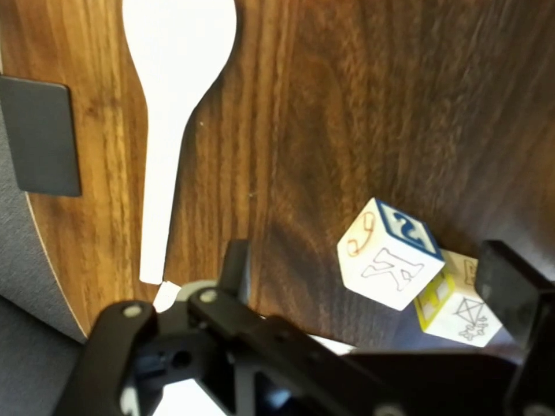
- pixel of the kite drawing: (466,314)
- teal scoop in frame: false
